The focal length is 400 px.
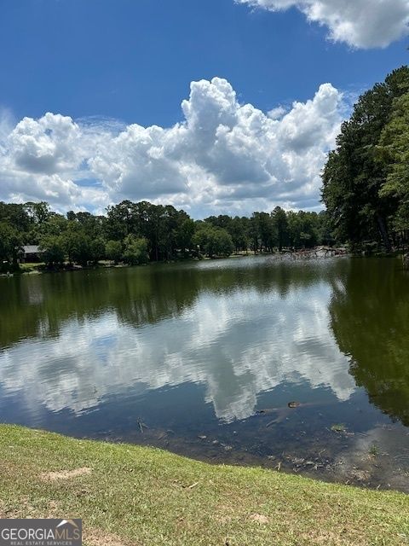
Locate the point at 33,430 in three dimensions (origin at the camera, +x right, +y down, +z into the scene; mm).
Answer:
(-4828, 4443, 11195)

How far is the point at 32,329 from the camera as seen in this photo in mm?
28719

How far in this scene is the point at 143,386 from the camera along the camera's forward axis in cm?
1549

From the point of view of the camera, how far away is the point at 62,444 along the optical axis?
943 cm

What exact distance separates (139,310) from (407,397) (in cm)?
2373

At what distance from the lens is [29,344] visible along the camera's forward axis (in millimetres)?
24281

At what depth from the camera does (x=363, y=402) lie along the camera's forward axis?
12234 mm

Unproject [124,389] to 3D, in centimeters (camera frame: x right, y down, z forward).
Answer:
(-308, 450, 1533)

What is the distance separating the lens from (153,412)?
42.4 feet

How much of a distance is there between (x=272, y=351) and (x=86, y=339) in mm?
11876

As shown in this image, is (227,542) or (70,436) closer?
(227,542)

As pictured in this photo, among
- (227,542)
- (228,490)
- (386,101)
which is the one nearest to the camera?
(227,542)

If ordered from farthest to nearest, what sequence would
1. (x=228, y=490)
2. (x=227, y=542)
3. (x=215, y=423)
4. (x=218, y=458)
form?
(x=215, y=423) > (x=218, y=458) > (x=228, y=490) > (x=227, y=542)

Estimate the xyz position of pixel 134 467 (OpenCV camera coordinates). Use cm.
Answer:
(-135, 375, 763)

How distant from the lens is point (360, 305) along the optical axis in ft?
87.0

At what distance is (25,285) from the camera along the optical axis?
7031cm

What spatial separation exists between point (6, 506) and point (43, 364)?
584 inches

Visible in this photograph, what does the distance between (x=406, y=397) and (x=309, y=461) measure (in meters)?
4.93

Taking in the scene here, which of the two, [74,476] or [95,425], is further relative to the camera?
[95,425]

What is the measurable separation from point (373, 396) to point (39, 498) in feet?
33.8

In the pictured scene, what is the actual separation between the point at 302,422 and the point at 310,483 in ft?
12.6

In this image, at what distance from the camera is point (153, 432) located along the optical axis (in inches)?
455

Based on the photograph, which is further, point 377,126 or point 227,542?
point 377,126
